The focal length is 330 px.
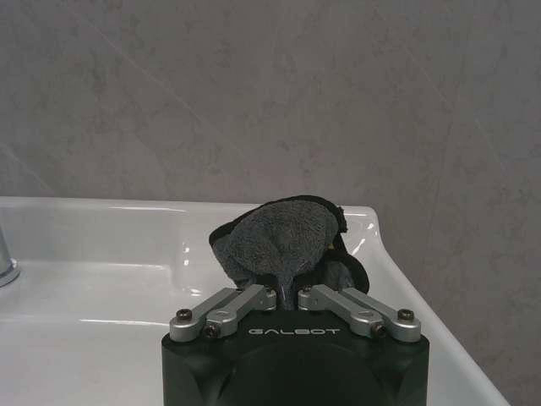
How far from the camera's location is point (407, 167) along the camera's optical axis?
376mm

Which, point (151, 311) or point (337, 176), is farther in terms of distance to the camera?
point (337, 176)

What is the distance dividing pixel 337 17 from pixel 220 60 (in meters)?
0.124

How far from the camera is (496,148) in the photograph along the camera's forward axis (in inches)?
14.69

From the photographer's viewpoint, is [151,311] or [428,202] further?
[428,202]

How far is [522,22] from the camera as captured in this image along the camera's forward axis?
0.332 meters

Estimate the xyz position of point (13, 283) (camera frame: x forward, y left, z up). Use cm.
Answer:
(32.6, 25.1, -7.6)

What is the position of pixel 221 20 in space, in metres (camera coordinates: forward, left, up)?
(0.321, 0.043, 0.182)

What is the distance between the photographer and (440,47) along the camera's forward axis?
0.336 metres

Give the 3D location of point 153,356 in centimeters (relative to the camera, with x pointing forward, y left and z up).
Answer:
(27.7, 9.5, -12.6)

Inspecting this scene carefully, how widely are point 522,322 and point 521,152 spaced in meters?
0.243

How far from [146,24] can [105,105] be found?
91 millimetres

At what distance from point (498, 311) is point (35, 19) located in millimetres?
641

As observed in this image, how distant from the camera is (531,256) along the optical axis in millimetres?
420

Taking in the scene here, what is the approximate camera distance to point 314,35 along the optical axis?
32.8cm

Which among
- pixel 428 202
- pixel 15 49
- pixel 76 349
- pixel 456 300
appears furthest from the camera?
pixel 456 300

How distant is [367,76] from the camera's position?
0.343m

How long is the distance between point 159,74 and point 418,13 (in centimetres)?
26.7

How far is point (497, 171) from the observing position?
1.254 feet

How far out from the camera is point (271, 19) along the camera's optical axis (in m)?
0.322

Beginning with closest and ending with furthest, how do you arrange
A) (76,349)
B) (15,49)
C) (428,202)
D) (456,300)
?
1. (76,349)
2. (15,49)
3. (428,202)
4. (456,300)

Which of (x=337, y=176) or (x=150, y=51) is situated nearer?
(x=150, y=51)

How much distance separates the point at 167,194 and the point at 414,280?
1.072 feet
